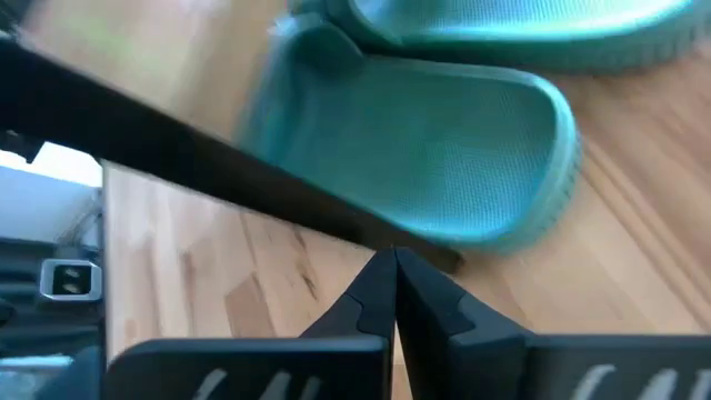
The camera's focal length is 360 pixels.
How far back is the point at column 280, row 312 relative to the point at column 566, row 275, as seen by the camera? Use a full sentence. Relative to the camera, the point at column 280, row 312 is deeper than the point at column 566, row 275 by 3.5 inches.
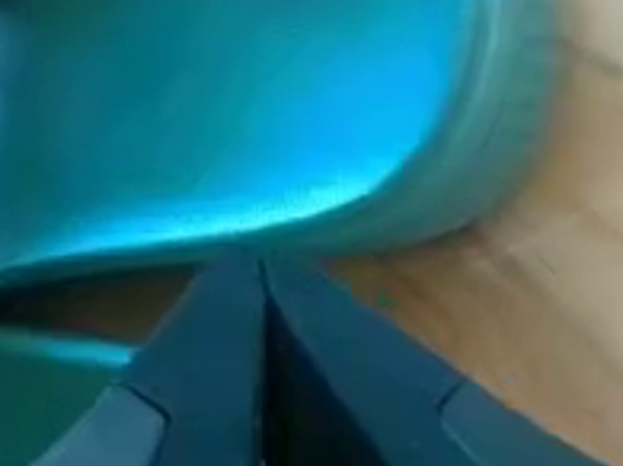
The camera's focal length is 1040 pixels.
How far back is the point at column 43, row 419 relative to the point at column 381, row 129, as seen by the camera? Use a full sentence. Relative to the camera, the point at column 43, row 419 is deeper than the point at column 381, row 129 by 1.7 inches.
